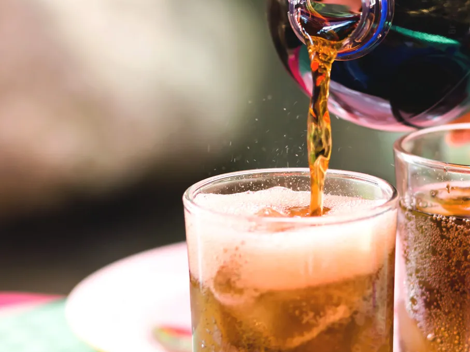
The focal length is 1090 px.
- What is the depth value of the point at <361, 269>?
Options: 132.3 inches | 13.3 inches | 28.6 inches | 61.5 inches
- 13.3 inches
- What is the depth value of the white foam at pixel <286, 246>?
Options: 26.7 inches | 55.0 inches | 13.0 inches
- 13.0 inches
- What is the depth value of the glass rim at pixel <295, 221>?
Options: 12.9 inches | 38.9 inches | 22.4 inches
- 12.9 inches
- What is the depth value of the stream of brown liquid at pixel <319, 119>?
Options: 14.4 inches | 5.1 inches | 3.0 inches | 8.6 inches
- 14.4 inches
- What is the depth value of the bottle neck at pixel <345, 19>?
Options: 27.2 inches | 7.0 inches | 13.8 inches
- 13.8 inches
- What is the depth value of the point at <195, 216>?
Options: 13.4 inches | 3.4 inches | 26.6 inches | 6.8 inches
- 13.4 inches
